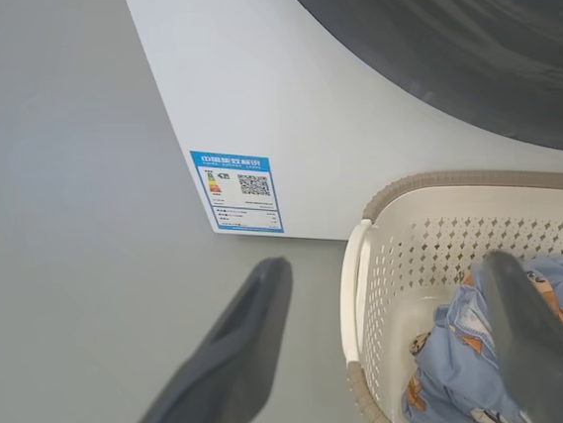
From the camera, how far is the spot at pixel x=236, y=179? No need to be exact. Spell it out. Four hundred forty-four millimetres
Next, the distance between the spot at pixel x=363, y=241 and the spot at pixel x=469, y=94. No need to be exact. Spell it out. One hundred twenty-seven millimetres
How far from the camera would you say the spot at pixel x=68, y=202 is? No need to be exact. Spell it out. Five hundred ninety millimetres
How far away does the spot at pixel x=469, y=94 sit from the point where this was shot? No need to be exact. Spell it out. Two hundred seventy-seven millimetres
Determine whether the spot at pixel x=318, y=123 is located at a distance greater than 880 millimetres from the camera. No
What is the distance between the camera and the spot at pixel x=363, y=241? No need to be exact. Spell it out. Three hundred forty-eight millimetres
Now find how far the spot at pixel x=178, y=119 is from the spot at pixel x=363, y=151. No need to be exact. Spell it out. One hundred forty-two millimetres
Compute the depth of the spot at pixel x=178, y=119 in camera coordinates. No need to be exact. Spell it out. Three hundred ninety-eight millimetres
